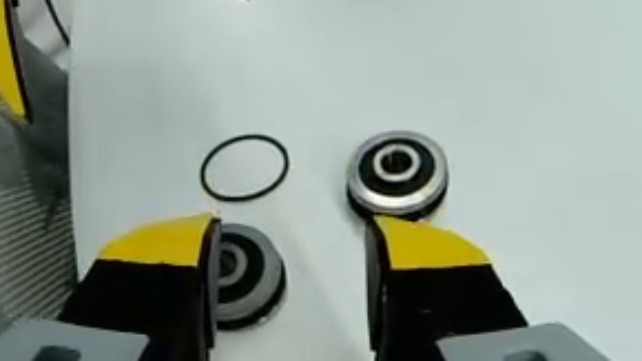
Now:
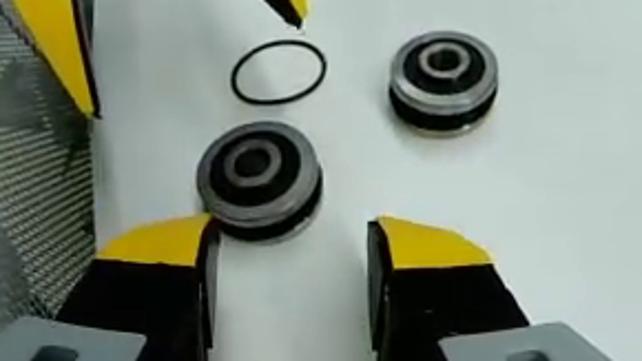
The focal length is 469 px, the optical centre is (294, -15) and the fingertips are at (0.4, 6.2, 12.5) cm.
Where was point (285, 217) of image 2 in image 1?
[254, 310]
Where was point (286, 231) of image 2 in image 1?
[256, 320]
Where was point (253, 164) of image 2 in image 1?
[225, 264]
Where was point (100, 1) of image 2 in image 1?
[77, 70]
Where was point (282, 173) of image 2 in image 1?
[249, 273]
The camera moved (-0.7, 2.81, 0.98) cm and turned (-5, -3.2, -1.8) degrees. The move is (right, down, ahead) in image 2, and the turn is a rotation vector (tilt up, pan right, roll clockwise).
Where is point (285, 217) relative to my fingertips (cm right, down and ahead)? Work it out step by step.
Match in image 1: (254, 310)
Lens distortion: too large to triangulate
Estimated depth: about 13.2 cm
Right of the camera: about -0.3 cm
Down from the camera: about 7.1 cm
Offset = (right, down, depth) - fingertips = (-0.3, 7.1, 13.2) - (0.4, 6.2, 12.5) = (-0.7, 0.9, 0.7) cm
Would the fingertips close on that exact spot? maybe
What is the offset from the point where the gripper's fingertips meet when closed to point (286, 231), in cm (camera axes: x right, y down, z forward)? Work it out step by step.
Match in image 1: (256, 320)
Lens distortion: too large to triangulate
Estimated depth: about 13.5 cm
Right of the camera: about -0.2 cm
Down from the camera: about 7.8 cm
Offset = (right, down, depth) - fingertips = (-0.2, 7.8, 13.5) - (0.4, 6.2, 12.5) = (-0.6, 1.6, 1.0) cm
Would the fingertips close on that exact spot? maybe
